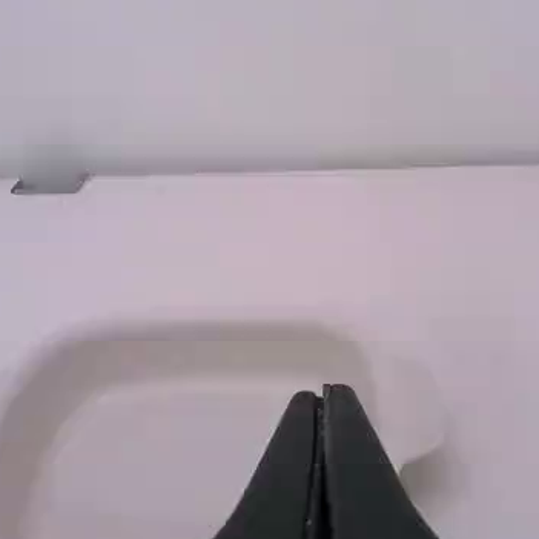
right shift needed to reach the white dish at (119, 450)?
no
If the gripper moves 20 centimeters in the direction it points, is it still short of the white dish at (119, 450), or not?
no
